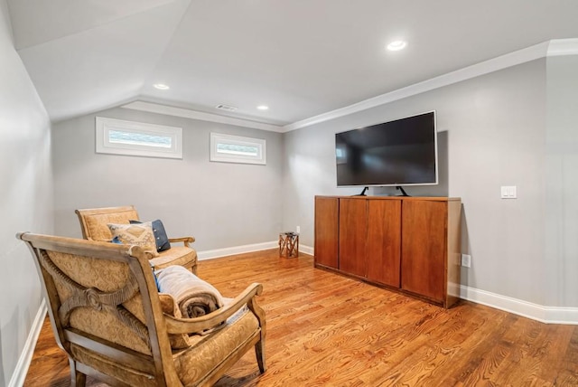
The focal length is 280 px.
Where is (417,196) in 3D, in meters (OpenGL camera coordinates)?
(1.52, -0.04, -3.26)

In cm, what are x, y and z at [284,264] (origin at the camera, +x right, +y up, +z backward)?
(-6, -110, -427)

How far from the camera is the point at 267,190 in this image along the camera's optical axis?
5.32 meters

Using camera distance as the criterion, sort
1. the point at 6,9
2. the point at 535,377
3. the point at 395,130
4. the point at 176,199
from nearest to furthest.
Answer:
the point at 6,9 → the point at 535,377 → the point at 395,130 → the point at 176,199

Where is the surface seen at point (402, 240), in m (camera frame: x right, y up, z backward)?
(1.24, -0.52, -3.02)

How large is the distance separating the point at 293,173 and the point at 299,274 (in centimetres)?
213

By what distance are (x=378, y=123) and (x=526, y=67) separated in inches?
59.4

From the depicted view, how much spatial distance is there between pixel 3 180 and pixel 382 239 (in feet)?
10.4

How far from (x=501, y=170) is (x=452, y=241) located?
836 mm

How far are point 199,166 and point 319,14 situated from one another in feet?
10.4

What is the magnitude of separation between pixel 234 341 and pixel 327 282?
218 centimetres

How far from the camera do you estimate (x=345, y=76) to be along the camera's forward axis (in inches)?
120

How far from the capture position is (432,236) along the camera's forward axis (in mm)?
2766

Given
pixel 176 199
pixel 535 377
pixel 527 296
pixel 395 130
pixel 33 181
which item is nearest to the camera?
pixel 535 377

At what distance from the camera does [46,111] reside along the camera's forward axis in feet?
9.18

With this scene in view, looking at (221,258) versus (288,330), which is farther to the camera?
(221,258)

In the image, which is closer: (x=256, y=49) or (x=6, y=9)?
(x=6, y=9)

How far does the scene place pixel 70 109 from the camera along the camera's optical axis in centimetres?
303

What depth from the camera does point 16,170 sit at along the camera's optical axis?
1658mm

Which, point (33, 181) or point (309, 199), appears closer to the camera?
point (33, 181)

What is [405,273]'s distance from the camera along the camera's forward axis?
2990mm

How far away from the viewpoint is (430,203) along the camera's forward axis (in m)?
2.78

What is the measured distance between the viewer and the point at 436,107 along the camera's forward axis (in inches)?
125
